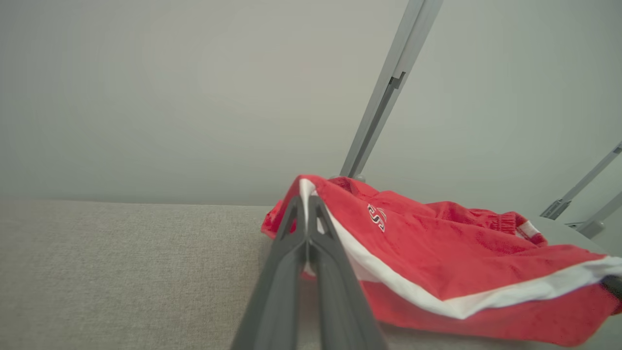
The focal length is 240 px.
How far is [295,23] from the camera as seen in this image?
1.271ft

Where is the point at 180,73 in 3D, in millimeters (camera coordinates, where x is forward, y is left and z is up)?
(394, 222, 190)

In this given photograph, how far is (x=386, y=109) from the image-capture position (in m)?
0.54

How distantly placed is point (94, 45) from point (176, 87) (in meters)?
0.12

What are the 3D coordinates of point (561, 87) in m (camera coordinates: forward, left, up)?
(0.589, -0.651, 0.259)

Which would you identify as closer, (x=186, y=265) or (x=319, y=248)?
(x=319, y=248)

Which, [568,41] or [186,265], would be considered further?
[568,41]

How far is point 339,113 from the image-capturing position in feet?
1.68

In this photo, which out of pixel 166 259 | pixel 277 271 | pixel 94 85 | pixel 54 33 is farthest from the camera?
pixel 94 85

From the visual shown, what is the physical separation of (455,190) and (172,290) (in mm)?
837

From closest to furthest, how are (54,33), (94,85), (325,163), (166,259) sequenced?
(166,259)
(54,33)
(94,85)
(325,163)

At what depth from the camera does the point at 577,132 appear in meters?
0.71

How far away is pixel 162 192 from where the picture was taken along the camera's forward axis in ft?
1.74

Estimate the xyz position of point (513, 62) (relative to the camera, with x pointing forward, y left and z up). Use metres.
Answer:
(0.523, -0.461, 0.282)

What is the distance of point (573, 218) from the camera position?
3.115ft

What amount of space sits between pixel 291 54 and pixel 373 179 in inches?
15.76

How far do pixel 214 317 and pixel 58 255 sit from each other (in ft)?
0.46

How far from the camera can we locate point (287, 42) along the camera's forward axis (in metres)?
0.40

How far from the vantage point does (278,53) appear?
0.41 m

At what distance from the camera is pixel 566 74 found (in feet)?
1.86

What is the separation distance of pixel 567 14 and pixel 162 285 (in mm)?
852

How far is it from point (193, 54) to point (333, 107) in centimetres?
27.0

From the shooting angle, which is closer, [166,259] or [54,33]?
[166,259]
